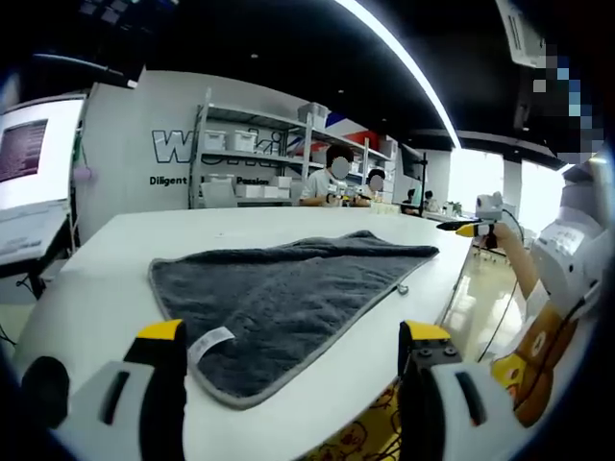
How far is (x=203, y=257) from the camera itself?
1.246 feet

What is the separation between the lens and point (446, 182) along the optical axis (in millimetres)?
4499

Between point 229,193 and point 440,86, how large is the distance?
12.245 ft

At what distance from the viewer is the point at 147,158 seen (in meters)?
1.820

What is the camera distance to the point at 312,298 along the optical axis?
305mm

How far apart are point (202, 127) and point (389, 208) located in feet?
7.425

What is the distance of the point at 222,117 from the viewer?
232.1cm

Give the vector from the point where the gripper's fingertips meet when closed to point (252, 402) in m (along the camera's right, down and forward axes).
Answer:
(-0.042, 0.099, 0.002)

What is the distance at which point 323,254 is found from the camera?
489mm

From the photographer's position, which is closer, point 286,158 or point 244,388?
point 244,388

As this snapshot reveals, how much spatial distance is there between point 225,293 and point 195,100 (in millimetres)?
2884

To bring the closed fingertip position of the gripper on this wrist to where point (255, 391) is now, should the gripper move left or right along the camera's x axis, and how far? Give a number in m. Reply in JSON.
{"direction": "left", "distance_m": 0.040}

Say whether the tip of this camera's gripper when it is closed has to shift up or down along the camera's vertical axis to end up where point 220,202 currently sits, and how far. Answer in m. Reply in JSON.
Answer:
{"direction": "up", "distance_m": 0.306}

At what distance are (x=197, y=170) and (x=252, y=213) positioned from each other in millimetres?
1596

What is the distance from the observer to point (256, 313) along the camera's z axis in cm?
24.8

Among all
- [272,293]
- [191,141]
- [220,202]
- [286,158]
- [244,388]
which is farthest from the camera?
[286,158]

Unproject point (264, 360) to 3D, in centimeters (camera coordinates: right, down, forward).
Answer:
(-3.8, 12.9, 17.2)

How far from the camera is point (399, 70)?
7.198 feet

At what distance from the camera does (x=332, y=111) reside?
145.89 inches

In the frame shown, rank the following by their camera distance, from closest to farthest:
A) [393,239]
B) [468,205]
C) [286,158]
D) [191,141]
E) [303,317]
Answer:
[303,317] < [393,239] < [191,141] < [286,158] < [468,205]

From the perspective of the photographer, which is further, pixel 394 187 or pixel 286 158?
pixel 394 187

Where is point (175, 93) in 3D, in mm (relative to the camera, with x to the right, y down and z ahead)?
(-1688, -1834, 1807)

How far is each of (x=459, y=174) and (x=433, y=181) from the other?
2.816ft

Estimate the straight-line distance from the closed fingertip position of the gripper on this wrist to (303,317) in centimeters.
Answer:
14.5

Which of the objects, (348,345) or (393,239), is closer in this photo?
(348,345)

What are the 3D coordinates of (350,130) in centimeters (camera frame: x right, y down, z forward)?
(107.3, -231.2, 409.7)

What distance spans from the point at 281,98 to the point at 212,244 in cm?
333.1
